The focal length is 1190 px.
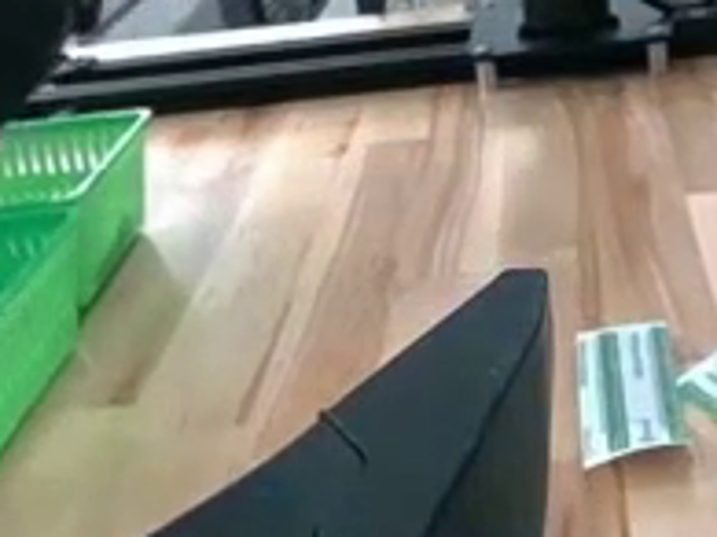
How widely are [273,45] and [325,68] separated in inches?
3.15

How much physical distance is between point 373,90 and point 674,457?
1.455 ft

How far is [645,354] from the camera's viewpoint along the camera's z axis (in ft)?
1.448

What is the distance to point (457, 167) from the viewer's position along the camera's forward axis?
64.0cm

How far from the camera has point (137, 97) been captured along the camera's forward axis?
812mm

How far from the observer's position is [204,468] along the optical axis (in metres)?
0.438

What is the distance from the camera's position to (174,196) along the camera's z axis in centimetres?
67.2

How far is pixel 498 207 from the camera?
58.2 cm

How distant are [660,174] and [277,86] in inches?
11.80

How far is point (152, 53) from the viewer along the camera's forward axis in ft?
2.867

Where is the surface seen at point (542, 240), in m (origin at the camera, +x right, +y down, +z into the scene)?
(0.085, -0.012, 0.545)

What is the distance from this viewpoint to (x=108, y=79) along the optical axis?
855 mm

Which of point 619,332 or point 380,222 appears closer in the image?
point 619,332

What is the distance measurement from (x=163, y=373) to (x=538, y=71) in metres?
0.348

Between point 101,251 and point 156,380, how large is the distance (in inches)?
3.56

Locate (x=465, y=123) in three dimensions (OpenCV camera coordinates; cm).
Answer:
(6.3, -8.4, 69.6)

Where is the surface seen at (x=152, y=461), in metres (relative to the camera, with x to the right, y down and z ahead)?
(-0.068, 0.066, 0.450)

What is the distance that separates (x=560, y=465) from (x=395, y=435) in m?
0.332

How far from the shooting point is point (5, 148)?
62.5 centimetres
